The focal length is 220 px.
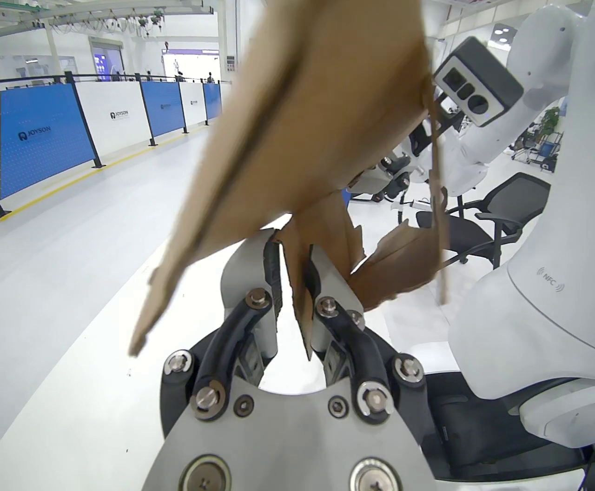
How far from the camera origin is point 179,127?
4486mm

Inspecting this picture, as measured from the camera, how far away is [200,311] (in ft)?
1.51

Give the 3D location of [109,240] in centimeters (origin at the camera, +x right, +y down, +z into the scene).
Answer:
(-145.2, -8.8, 174.5)

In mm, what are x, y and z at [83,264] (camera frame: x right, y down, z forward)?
(-1463, 94, 1509)

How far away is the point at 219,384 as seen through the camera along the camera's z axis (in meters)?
0.06

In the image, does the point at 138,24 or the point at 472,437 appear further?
the point at 138,24

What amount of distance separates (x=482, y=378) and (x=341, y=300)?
420 millimetres

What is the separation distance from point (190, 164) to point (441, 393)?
3.79 meters

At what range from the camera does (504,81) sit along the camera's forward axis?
156 mm

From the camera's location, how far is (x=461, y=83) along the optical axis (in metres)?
0.17

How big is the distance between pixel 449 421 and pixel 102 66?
753.0 centimetres

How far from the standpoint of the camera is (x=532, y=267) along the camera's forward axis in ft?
0.93

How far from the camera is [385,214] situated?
2.41m

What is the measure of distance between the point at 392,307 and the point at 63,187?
11.719 feet

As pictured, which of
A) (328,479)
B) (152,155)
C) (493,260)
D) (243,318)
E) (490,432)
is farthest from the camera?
(152,155)

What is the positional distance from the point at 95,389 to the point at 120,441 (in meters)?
0.10

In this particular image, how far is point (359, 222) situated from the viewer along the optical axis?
2.22 meters

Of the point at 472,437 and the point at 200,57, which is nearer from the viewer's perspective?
the point at 472,437

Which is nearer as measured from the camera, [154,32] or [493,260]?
[493,260]

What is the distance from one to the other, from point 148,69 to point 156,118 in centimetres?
278.5

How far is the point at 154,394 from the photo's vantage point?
33.0cm

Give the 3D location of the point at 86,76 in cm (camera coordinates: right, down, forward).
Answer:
(-279.5, -240.3, 277.3)

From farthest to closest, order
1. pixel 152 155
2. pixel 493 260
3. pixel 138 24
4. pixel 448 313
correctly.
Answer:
pixel 138 24 → pixel 152 155 → pixel 448 313 → pixel 493 260
